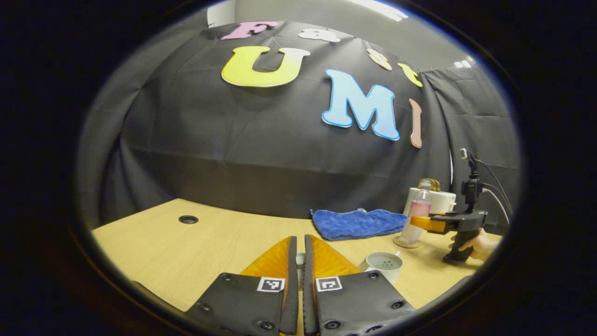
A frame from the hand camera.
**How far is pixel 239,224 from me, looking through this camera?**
0.362 m

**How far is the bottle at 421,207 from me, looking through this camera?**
0.277 m

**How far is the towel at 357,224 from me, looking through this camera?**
0.414 m

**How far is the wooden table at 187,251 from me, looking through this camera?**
0.169 m

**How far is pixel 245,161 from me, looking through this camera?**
0.448 m

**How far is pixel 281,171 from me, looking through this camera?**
0.471 m

